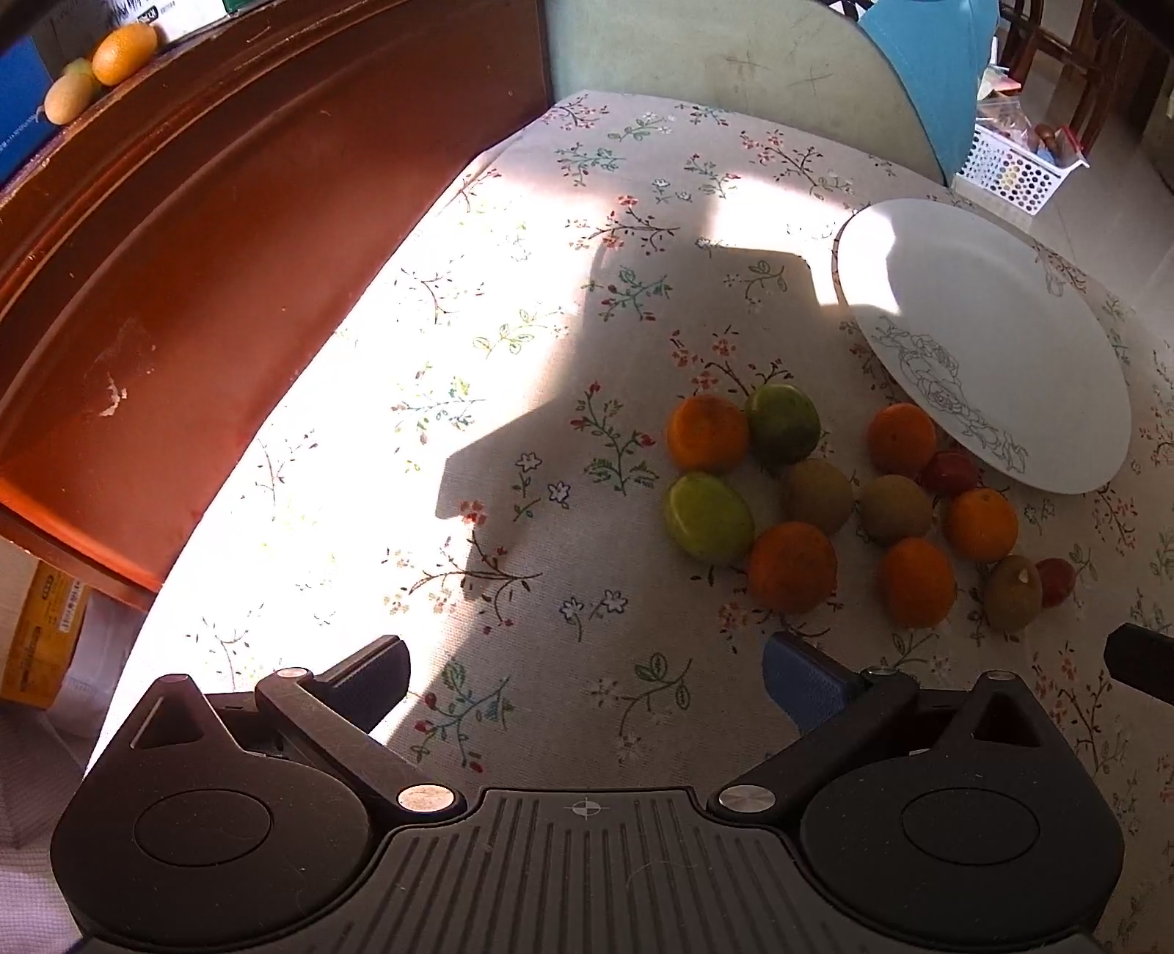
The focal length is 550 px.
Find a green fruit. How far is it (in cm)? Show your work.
Position in the image: (706, 518)
Edges: (673, 484), (743, 555)
Size in the image = sqrt((743 - 673)^2 + (555 - 484)^2) = 100 px
True size: about 3.5 cm
Distance = focal length * true size / size in the image = 550 * 3.5 / 100 = 19.2 cm
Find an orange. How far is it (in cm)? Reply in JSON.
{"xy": [792, 558], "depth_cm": 17.0}
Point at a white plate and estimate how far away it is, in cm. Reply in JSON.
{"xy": [976, 319], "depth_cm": 23.6}
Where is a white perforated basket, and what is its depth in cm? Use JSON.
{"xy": [1000, 166], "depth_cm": 75.7}
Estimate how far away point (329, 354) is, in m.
0.246
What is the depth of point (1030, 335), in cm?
23.1
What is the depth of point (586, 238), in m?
0.270
